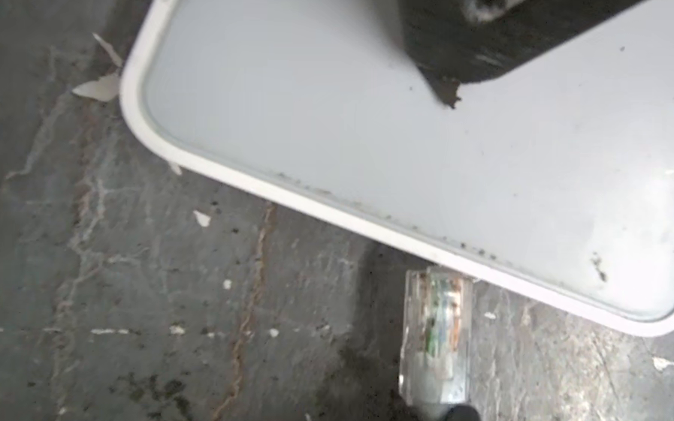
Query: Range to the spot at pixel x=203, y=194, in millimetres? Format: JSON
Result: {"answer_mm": 106}
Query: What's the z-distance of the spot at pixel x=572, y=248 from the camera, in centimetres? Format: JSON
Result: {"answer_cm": 8.6}
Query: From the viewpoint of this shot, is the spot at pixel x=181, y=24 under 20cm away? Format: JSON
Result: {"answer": true}
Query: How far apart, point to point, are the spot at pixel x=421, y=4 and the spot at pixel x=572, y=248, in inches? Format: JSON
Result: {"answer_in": 1.9}
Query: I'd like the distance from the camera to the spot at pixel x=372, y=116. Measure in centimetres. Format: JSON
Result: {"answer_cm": 8.7}
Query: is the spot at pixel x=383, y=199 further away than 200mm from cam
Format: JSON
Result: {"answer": false}
